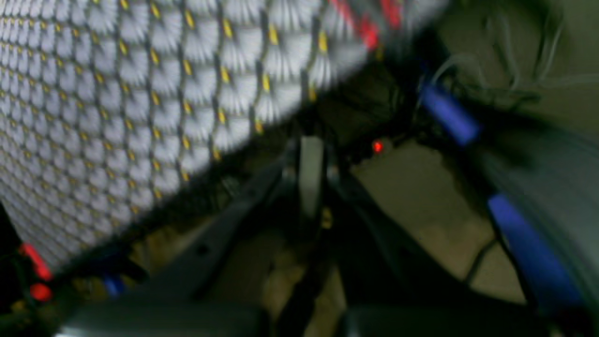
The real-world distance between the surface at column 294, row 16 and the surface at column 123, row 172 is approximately 180 mm.
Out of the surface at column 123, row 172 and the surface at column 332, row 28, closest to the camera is the surface at column 332, row 28.
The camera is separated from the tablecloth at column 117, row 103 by 181 mm.
